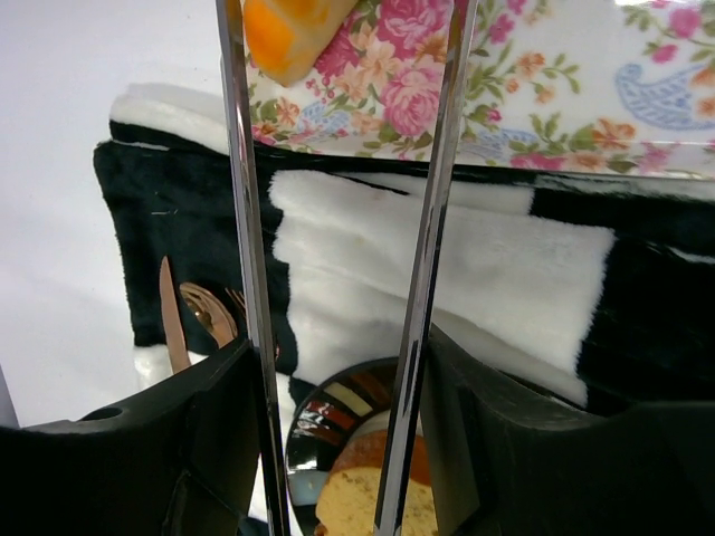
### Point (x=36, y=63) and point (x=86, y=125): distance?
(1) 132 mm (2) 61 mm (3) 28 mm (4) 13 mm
2

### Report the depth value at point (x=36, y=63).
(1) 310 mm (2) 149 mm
1

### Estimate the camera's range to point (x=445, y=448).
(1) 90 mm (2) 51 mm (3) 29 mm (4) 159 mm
1

